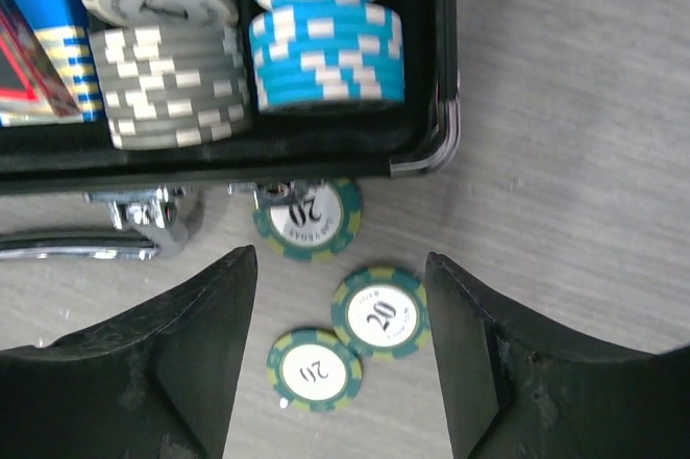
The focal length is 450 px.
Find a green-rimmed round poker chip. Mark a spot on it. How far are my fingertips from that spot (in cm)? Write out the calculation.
Where the fingertips would meet: at (337, 261), depth: about 14.9 cm
Green-rimmed round poker chip: at (309, 230), depth: about 16.7 cm
Ahead = object depth - fingertip depth = 16.7 - 14.9 = 1.8 cm
Right of the fingertips: about -1.1 cm
Down from the fingertips: about -0.9 cm
Distance = sqrt(ahead^2 + right^2 + down^2) = sqrt(1.8^2 + (-1.1)^2 + (-0.9)^2) = 2.3 cm
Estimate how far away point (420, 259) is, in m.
0.166
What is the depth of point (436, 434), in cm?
19.0
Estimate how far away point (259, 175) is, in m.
0.125
